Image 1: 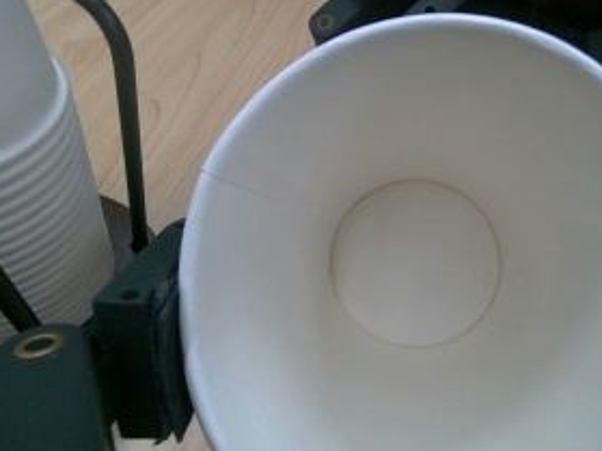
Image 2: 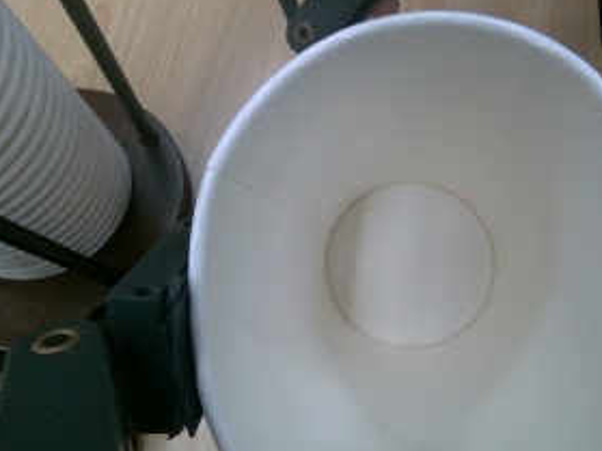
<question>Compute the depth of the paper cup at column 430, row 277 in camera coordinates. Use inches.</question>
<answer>4.4</answer>
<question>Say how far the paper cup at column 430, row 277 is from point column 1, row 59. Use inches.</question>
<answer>4.9</answer>
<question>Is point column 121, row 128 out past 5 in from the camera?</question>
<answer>Yes</answer>
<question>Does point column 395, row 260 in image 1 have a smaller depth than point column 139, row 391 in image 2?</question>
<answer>No</answer>
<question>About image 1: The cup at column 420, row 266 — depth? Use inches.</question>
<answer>4.2</answer>
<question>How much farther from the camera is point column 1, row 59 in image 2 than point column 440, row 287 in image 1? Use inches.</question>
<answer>0.9</answer>
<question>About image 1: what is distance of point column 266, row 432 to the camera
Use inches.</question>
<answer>2.9</answer>
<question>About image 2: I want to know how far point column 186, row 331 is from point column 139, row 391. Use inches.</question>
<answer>0.4</answer>
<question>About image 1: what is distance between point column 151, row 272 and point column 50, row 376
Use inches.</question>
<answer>0.8</answer>
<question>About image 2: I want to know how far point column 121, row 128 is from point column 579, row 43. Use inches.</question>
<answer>9.4</answer>
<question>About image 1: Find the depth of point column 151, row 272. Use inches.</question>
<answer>2.9</answer>
